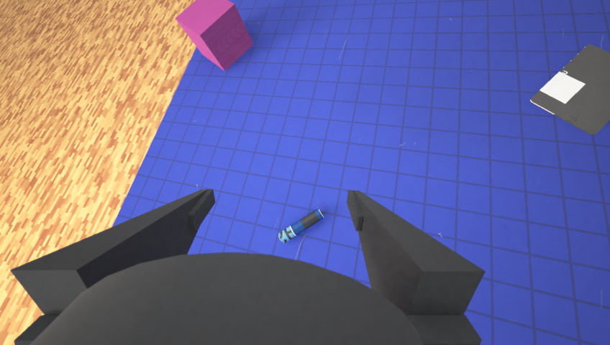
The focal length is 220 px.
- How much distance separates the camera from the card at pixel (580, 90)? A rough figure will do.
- Roughly 20cm.
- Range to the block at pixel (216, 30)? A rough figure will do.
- That's 25cm.
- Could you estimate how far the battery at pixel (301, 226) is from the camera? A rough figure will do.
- Around 20cm.
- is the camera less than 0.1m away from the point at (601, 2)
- Nope.
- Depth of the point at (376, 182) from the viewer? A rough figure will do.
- About 21cm.
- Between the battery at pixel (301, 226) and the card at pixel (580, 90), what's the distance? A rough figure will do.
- I get 28cm.
